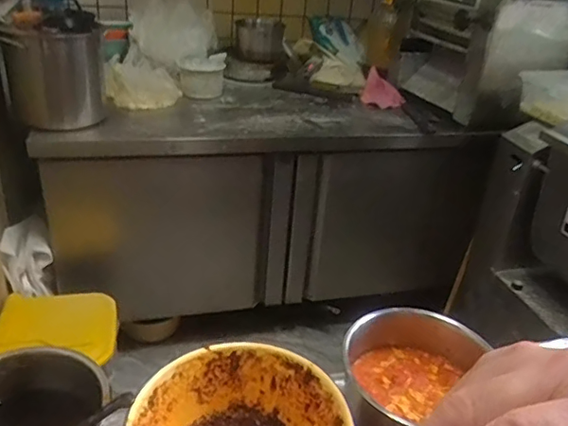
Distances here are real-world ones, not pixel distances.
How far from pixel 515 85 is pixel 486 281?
0.605 metres

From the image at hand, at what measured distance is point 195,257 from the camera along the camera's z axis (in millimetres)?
1699

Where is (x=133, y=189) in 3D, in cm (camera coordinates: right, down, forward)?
(-43.0, -6.6, 153.2)

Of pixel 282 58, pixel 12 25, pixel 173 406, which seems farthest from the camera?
pixel 282 58

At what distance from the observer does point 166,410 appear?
0.551 metres

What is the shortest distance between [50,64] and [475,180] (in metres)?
1.243

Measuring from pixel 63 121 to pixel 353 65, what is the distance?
1.142 metres

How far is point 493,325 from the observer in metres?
1.602

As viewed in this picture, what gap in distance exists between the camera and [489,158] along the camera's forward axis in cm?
158.2

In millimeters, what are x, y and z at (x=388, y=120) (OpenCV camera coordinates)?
(344, -304, 1746)

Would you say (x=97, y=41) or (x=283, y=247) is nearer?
(x=97, y=41)

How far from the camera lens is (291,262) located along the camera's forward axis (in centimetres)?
179.5

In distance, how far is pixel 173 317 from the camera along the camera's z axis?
177.2 centimetres

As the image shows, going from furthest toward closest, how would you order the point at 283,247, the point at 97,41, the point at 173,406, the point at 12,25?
the point at 283,247 → the point at 97,41 → the point at 12,25 → the point at 173,406

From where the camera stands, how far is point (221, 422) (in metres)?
0.591

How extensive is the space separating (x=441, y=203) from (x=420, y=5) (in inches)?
25.80

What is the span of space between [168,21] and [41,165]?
2.077 feet

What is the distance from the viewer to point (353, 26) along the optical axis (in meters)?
2.138

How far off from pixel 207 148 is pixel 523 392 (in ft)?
4.422

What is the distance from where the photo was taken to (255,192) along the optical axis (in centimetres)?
159.7

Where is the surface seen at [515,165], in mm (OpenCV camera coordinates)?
(658, -136, 1504)

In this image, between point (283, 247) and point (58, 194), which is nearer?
point (58, 194)

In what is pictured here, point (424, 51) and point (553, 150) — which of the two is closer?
point (553, 150)
